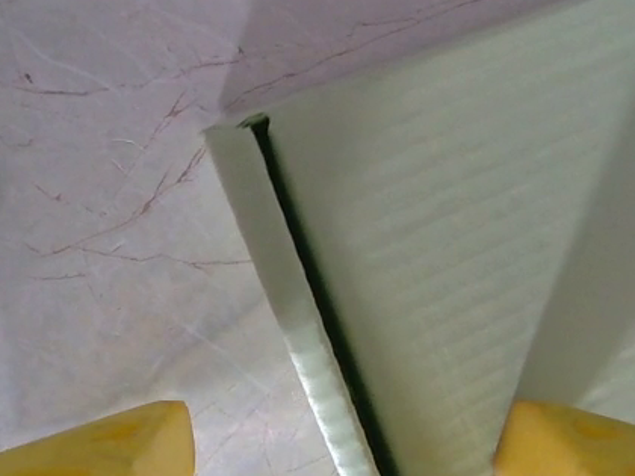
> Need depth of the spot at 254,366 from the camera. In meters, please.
Maybe 0.121 meters.
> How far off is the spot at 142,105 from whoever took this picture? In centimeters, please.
10.8 centimeters.
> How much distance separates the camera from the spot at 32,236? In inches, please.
It's 4.3 inches away.
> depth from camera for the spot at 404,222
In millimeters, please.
I'd estimate 89 millimeters.
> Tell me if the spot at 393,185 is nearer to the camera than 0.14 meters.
Yes.
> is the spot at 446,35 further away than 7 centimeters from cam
Yes.
